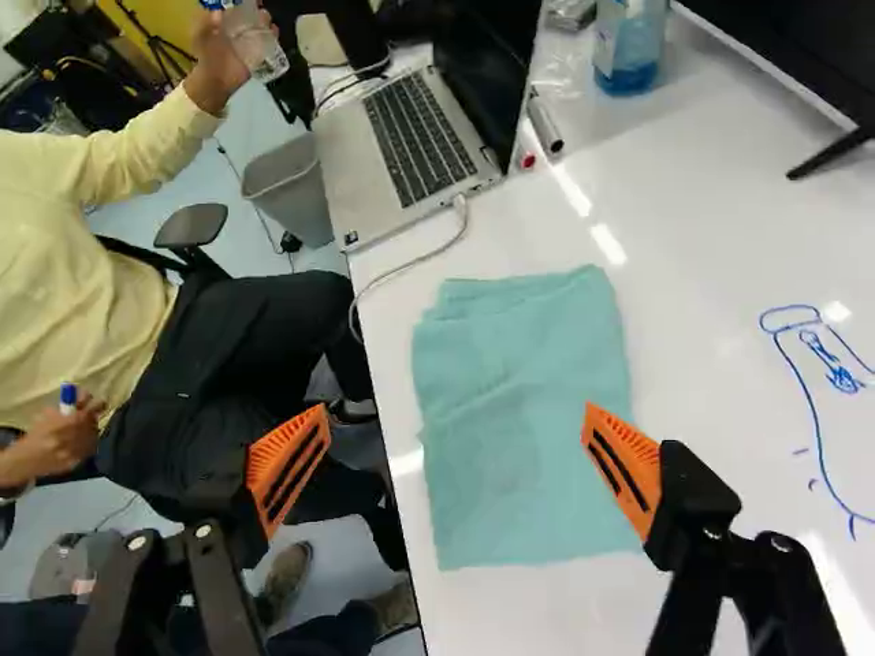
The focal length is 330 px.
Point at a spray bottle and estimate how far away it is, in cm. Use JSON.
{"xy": [629, 48], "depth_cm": 35.1}
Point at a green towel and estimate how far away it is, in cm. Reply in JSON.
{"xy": [520, 424], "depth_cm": 25.3}
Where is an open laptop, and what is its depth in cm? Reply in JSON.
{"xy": [409, 142], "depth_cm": 45.2}
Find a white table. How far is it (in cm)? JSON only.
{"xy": [726, 193], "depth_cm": 31.1}
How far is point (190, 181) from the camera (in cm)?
220.0
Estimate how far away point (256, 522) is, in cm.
11.8
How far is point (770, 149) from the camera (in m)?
0.32
